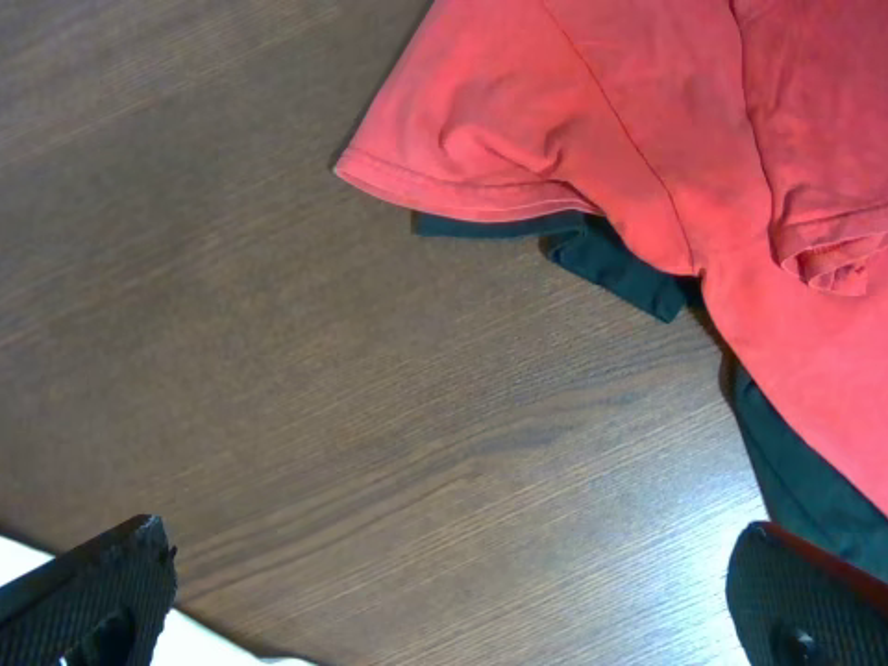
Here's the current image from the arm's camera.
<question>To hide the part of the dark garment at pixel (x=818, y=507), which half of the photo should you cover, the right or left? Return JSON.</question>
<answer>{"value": "right"}</answer>
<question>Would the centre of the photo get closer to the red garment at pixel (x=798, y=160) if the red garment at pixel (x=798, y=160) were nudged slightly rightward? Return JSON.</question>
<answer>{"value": "no"}</answer>
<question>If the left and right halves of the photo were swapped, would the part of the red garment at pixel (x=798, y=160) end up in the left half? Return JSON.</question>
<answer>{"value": "yes"}</answer>
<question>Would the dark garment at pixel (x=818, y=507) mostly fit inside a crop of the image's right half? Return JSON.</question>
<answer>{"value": "yes"}</answer>
